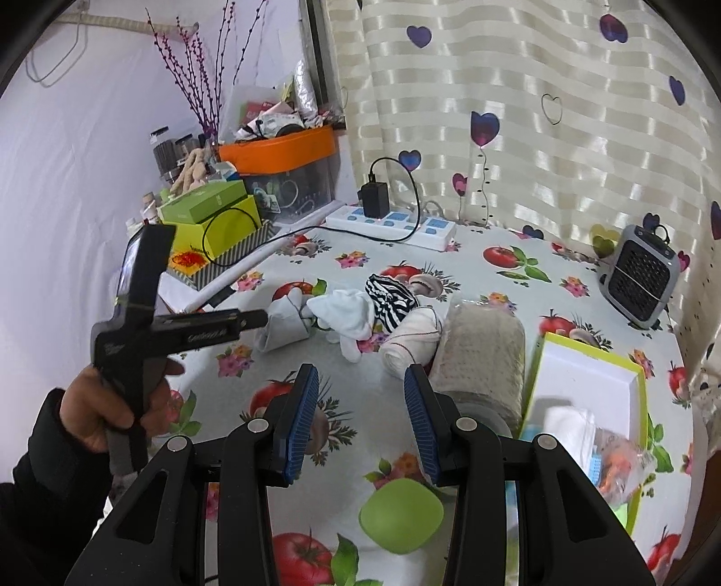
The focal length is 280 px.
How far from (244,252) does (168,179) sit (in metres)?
0.570

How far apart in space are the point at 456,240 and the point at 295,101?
49.6 cm

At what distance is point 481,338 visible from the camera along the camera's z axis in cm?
22.3

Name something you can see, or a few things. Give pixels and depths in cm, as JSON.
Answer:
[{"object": "green-rimmed box", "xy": [590, 383], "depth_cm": 22.2}]

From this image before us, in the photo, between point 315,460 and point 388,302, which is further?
point 388,302

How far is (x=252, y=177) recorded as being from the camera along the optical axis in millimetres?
580

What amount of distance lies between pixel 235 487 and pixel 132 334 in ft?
0.515

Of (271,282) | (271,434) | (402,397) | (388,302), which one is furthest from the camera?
(271,282)

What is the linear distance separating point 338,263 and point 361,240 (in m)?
0.084

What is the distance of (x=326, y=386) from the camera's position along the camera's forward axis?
285mm

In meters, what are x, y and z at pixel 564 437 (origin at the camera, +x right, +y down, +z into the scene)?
(0.156, 0.102, 0.148)

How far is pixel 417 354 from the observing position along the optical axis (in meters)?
0.261

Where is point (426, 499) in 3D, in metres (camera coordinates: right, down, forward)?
(0.042, 0.123, 0.138)

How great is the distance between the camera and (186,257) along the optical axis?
54.7cm

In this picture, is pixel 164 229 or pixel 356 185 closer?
pixel 164 229

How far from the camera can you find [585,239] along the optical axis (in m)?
0.386

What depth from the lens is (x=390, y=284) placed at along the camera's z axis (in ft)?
1.157

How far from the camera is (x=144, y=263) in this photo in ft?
0.510
